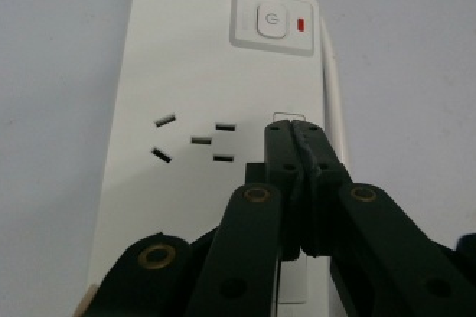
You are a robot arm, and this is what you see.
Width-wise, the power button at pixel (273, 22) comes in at 1.3 centimeters.
